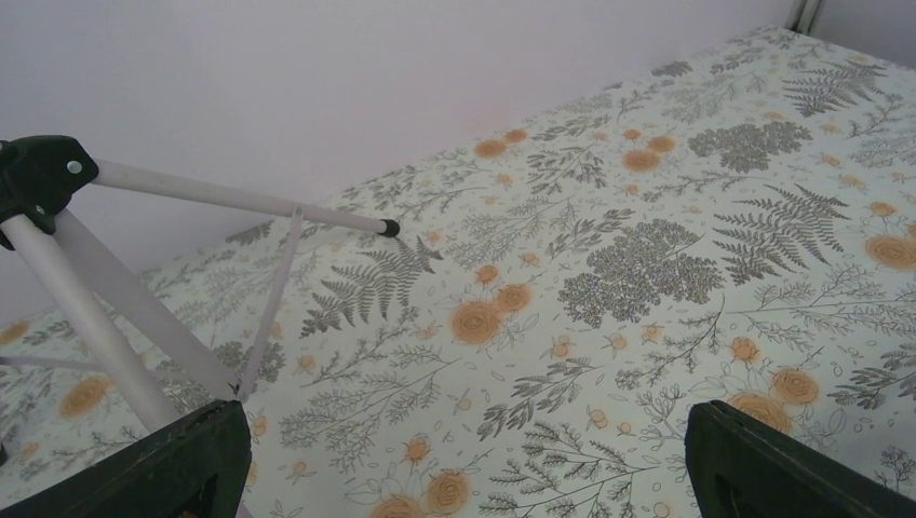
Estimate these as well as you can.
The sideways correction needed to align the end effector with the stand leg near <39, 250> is 17.8 centimetres to the left.
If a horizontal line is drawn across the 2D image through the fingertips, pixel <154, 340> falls above it.
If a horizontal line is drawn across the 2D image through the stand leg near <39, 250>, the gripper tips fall below it.
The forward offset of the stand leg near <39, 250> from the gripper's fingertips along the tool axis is 10.1 centimetres.
